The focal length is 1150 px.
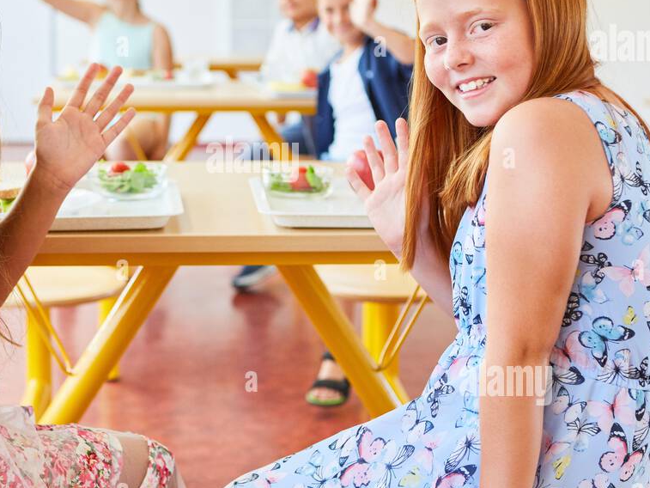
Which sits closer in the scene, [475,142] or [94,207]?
[475,142]

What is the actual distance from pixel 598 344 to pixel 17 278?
0.88 m

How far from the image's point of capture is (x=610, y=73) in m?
9.03

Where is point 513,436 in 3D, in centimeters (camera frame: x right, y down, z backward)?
(20, 20, -124)

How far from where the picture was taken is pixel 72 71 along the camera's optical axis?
516 centimetres

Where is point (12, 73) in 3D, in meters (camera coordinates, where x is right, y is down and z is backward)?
(-2.36, -1.29, -8.54)

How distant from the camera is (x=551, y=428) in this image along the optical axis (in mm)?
1303

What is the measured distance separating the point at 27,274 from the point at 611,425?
5.34 ft

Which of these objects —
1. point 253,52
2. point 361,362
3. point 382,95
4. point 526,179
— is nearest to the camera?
point 526,179

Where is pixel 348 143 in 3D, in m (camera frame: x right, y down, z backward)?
(0.08, -0.33, -3.86)

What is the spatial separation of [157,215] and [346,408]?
1.54 meters

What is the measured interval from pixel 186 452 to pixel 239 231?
1.19 m

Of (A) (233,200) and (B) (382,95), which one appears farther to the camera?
(B) (382,95)

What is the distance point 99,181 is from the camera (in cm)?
219

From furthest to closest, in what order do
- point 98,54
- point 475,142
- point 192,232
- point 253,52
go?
point 253,52, point 98,54, point 192,232, point 475,142

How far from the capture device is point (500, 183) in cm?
122

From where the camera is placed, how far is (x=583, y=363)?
129 cm

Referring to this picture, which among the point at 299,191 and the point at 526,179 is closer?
the point at 526,179

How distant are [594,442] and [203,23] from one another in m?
7.57

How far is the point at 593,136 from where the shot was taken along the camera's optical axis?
4.09 ft

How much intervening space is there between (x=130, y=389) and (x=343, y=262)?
5.38 feet

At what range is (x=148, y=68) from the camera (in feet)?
18.0

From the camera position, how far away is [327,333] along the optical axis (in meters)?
2.21
